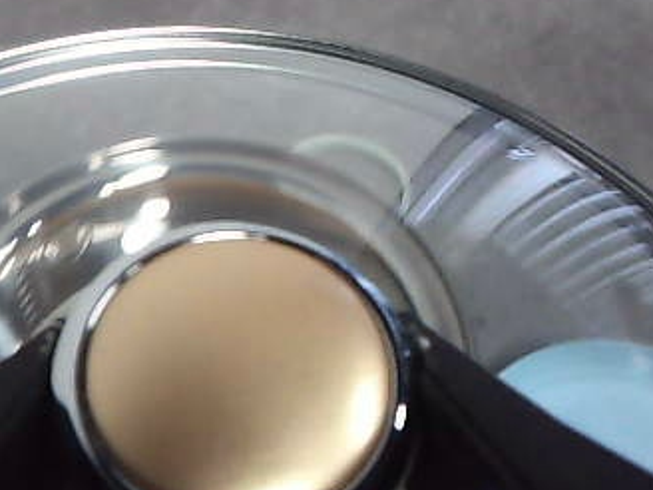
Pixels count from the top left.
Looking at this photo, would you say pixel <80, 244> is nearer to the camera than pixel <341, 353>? No
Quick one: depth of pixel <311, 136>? Its depth is about 0.182m.
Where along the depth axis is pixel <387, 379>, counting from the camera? 0.105m.
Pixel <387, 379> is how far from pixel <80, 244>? Just about 0.084m.
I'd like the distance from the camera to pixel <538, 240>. The depth is 0.178m.
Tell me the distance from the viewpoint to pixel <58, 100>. 0.177m, roughly.
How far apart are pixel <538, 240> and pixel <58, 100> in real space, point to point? Estimated: 0.098m.
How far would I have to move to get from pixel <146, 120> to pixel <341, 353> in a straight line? That's roughly 0.091m.
